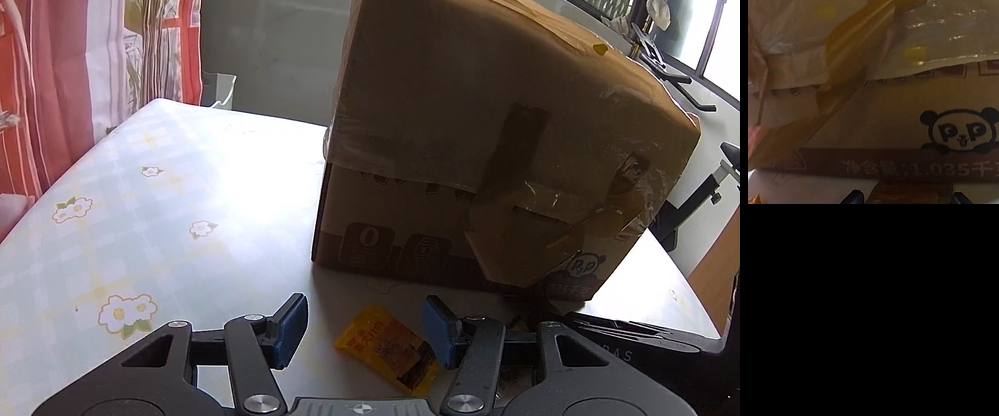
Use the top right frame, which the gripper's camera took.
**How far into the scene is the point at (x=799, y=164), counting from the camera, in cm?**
I'd say 22.6 cm.

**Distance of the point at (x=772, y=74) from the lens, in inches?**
6.5 in, roughly.

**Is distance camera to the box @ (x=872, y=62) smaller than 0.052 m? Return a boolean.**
false

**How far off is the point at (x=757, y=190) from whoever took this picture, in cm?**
24.3 cm or so.

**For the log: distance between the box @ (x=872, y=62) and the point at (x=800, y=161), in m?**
Just about 0.135 m.

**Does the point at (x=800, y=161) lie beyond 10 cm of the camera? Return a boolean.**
true

